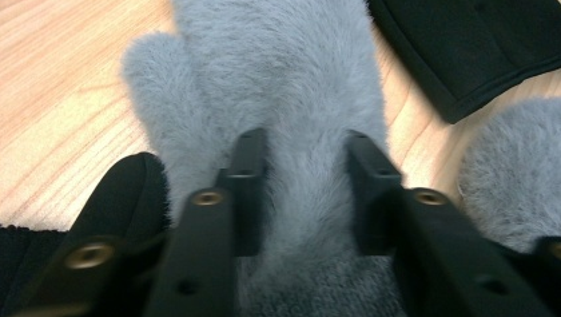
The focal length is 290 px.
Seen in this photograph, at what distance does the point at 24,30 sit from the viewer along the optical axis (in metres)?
0.133

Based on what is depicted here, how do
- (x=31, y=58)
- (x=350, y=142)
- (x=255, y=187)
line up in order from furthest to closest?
(x=31, y=58) → (x=350, y=142) → (x=255, y=187)

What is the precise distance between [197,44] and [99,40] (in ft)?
0.166

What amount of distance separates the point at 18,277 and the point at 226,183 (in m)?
0.075

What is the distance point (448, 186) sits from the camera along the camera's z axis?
12.7 cm

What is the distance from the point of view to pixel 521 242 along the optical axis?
0.084 m

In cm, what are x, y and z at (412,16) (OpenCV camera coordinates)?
(6.3, -6.8, 13.8)

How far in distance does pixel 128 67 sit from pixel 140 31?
0.036 m

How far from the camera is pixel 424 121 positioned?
0.136 m

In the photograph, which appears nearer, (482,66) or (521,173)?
(521,173)

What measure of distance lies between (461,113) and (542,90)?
0.064 metres

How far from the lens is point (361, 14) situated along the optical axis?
12.8cm

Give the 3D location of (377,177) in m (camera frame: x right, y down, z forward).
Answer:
(0.026, 0.005, 0.078)

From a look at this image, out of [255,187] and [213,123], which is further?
[213,123]

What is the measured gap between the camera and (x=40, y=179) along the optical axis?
11.2 centimetres

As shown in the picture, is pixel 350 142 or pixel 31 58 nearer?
pixel 350 142

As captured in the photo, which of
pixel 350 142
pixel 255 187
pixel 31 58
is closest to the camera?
pixel 255 187

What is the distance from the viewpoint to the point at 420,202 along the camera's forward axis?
72 mm

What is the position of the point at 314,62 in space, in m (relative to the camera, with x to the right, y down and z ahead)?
(0.013, -0.038, 0.114)

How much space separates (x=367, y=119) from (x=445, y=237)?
0.059 meters

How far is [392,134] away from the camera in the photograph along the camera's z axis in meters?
0.132

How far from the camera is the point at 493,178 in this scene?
109mm

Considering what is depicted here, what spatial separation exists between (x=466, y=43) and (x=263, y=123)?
0.106 metres
